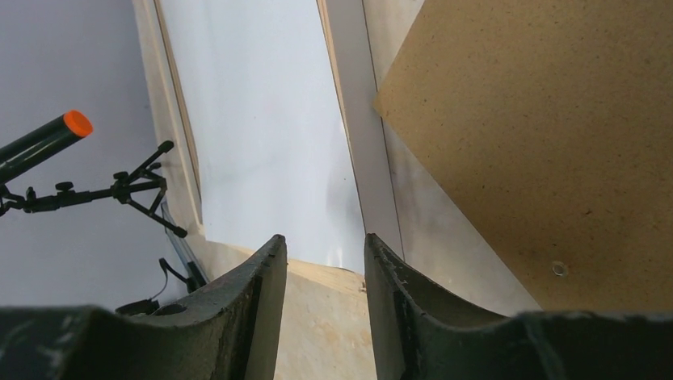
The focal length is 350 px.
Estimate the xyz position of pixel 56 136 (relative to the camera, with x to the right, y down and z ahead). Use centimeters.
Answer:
(-33.3, -6.3, 40.9)

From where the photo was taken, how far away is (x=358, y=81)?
6.22 inches

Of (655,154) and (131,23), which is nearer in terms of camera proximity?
(655,154)

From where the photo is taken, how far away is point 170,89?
0.419 m

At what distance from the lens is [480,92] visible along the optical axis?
11.8cm

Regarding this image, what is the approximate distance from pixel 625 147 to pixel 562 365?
3.31 inches

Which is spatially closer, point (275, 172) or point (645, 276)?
point (645, 276)

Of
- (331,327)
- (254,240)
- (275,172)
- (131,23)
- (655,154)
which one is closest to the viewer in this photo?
(655,154)

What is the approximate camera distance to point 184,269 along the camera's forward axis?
68.4cm

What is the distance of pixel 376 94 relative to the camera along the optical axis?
0.157 m

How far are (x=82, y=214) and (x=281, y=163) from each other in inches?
25.45

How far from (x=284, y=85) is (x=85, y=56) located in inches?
22.48

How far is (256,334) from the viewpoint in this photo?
0.277ft

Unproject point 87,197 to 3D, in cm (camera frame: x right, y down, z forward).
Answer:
(-38.1, 1.1, 52.7)

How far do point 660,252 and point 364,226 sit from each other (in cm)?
9.8

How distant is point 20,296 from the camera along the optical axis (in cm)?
65.6

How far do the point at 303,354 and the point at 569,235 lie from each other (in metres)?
0.255

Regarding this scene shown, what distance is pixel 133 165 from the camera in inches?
27.09

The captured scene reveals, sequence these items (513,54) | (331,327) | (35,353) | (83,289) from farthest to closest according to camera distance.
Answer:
(83,289) → (331,327) → (513,54) → (35,353)

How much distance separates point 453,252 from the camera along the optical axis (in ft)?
0.471

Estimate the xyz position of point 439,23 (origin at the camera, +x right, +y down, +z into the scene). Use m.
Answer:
(0.037, -0.060, 0.125)

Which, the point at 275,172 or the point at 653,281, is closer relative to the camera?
the point at 653,281

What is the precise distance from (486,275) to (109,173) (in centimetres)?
73.2
